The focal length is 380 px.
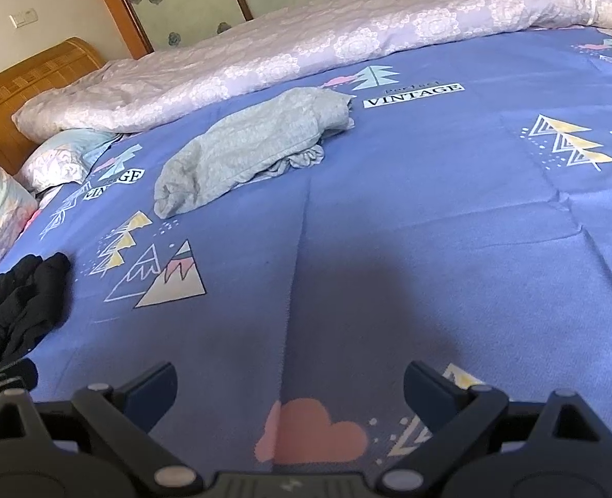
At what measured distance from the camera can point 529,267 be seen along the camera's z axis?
238 mm

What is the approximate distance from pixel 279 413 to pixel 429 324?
0.109 m

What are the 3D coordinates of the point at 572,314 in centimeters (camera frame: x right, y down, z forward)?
(16.8, 3.8, 19.7)

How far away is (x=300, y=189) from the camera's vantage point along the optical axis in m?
0.416

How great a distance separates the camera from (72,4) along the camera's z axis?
1374 mm

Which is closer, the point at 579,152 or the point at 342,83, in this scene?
the point at 579,152

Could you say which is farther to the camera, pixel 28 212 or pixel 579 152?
pixel 28 212

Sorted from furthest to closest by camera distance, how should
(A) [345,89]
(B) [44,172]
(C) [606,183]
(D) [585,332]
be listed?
1. (B) [44,172]
2. (A) [345,89]
3. (C) [606,183]
4. (D) [585,332]

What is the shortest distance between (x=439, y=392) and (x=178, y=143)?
2.337 ft

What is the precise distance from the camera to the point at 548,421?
0.064 meters

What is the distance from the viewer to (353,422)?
19.5cm

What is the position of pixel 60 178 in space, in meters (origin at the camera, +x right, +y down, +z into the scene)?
(-0.606, -0.185, 0.805)

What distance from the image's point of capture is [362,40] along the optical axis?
0.734m

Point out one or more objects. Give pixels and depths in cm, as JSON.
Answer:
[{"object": "rolled lilac quilt", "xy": [323, 41], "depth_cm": 76.0}, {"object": "blue patterned bedsheet", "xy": [452, 253], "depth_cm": 27.3}]

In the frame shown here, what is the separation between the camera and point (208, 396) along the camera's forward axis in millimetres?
239

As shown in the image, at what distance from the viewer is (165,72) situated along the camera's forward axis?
1162mm

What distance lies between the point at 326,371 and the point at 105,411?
174 mm

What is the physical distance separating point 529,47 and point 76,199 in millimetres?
968
